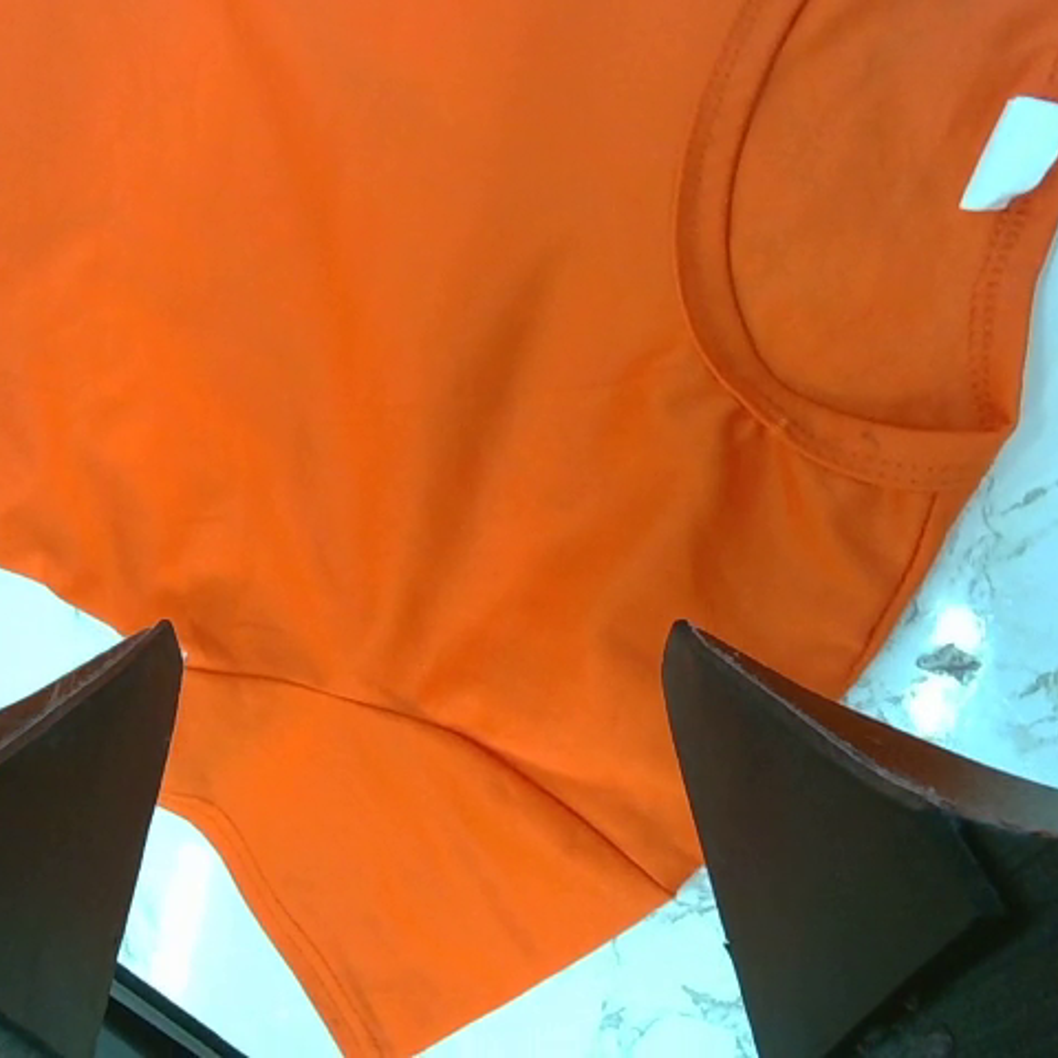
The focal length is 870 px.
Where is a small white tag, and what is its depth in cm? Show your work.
Pixel: (1030, 137)
Edges: (987, 141), (1046, 171)
Size in the image = sqrt((1046 - 987)**2 + (171 - 141)**2) = 66 px
Actual size ~ 1.4 cm
Distance = focal length * actual size / size in the image = 870 * 1.4 / 66 = 18.5 cm
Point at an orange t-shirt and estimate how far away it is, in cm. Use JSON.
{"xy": [422, 351], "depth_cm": 27.0}
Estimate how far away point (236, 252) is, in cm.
30.3
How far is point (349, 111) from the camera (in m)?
0.28
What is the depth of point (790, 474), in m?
0.22
